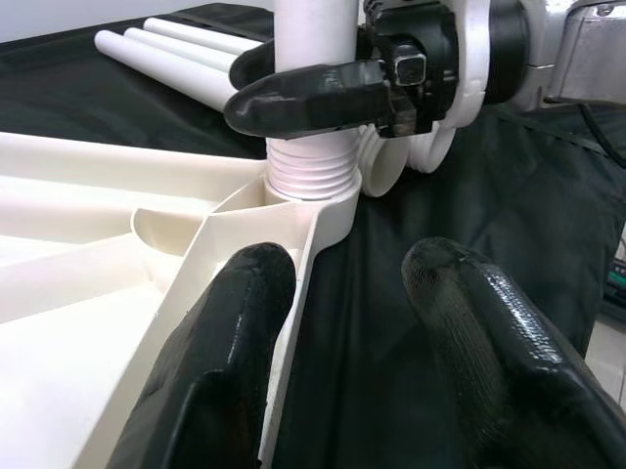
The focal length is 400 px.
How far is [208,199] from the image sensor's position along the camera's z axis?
0.790ft

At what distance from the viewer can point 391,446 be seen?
160 millimetres

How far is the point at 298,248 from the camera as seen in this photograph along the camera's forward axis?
0.216 meters

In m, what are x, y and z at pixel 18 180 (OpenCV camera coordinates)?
(-0.184, -0.032, 0.240)

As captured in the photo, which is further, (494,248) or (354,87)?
(494,248)

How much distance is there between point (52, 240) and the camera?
0.230 meters

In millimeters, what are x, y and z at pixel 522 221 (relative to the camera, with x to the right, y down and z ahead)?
(143, -8, 280)

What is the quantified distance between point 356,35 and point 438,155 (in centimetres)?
12.8

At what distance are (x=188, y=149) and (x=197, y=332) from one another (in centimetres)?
27.2

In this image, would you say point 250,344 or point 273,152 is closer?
point 250,344

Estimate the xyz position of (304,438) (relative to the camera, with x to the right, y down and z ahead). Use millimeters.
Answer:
(-6, 84, 162)

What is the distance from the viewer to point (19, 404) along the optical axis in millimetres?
163

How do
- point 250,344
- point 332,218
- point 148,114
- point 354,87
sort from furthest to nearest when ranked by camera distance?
point 148,114, point 332,218, point 354,87, point 250,344

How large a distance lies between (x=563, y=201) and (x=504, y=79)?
6.77 inches

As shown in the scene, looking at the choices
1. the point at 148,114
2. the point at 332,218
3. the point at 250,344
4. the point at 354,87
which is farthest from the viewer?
the point at 148,114

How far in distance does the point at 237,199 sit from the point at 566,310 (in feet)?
0.641

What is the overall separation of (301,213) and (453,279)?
0.460 ft

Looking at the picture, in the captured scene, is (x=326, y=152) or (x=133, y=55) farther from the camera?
(x=133, y=55)

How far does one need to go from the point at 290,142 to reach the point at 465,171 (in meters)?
0.188

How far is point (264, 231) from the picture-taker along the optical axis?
8.18 inches

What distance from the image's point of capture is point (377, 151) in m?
0.249

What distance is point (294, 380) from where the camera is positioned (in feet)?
0.597

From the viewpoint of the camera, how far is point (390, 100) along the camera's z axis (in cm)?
16.6
